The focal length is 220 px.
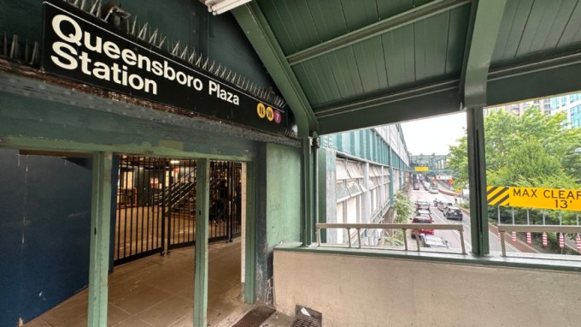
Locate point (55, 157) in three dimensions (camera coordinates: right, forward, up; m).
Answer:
(-3.76, 3.46, 0.09)

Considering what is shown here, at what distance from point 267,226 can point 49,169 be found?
11.5ft

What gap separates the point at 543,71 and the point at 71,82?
437 centimetres

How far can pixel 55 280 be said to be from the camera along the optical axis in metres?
3.38

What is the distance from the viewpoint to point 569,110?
721cm

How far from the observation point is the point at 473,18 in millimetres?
2172

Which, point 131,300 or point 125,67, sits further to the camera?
point 131,300

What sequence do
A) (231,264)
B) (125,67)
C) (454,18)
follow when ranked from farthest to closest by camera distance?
(231,264)
(454,18)
(125,67)

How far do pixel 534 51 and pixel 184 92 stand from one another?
12.4ft

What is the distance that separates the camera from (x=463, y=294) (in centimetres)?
248

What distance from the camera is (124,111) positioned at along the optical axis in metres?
1.81

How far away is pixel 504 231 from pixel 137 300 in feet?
17.3

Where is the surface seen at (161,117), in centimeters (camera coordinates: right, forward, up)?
(-120, 202, 43)

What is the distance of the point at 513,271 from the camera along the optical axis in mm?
2340

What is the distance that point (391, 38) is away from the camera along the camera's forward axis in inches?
105

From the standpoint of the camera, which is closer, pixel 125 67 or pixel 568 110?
pixel 125 67

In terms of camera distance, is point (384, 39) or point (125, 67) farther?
point (384, 39)

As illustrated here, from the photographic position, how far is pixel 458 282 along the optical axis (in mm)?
2504

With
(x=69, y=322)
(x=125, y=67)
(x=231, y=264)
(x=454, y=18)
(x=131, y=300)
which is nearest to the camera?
(x=125, y=67)

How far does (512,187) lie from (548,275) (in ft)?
4.06

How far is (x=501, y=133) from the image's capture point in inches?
308

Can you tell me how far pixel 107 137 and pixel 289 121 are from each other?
2.60 metres

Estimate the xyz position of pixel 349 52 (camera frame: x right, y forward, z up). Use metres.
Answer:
(0.80, 2.92, 1.49)
